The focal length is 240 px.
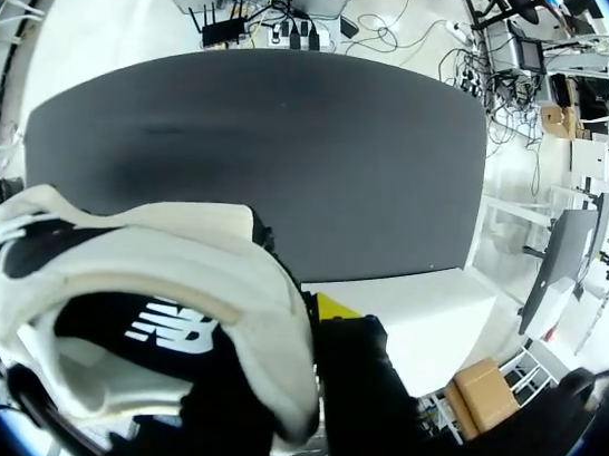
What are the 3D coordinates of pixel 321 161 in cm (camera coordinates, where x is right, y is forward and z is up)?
(2.8, 36.2, 10.6)

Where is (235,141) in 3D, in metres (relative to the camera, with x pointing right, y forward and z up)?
(-0.107, 0.337, 0.134)

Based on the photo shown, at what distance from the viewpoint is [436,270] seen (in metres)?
0.46

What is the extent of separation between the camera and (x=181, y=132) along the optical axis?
1.050 ft

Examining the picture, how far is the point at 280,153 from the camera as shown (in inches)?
13.82

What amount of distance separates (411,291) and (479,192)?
0.28 meters

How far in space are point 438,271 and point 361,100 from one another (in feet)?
1.28

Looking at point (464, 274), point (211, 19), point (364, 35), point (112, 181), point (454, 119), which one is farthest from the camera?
point (364, 35)

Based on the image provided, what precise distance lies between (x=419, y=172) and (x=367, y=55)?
96.1 centimetres

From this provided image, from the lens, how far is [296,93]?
0.32m

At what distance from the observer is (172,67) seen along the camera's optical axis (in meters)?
0.28

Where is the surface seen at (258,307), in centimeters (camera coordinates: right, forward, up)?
(-1.5, 7.2, -2.6)

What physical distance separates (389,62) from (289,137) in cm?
106.6

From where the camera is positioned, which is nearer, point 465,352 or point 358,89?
point 358,89

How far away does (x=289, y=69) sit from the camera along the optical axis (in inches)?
12.13

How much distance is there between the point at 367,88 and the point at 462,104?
22.3 centimetres

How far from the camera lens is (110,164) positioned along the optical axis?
317mm

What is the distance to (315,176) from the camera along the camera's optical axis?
369mm

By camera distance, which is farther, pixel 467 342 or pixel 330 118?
pixel 467 342

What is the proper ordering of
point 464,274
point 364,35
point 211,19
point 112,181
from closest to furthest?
1. point 112,181
2. point 464,274
3. point 211,19
4. point 364,35

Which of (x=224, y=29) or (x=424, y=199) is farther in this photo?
(x=224, y=29)

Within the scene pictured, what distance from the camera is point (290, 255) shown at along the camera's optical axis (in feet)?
1.34

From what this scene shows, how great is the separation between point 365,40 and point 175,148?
115.1 centimetres
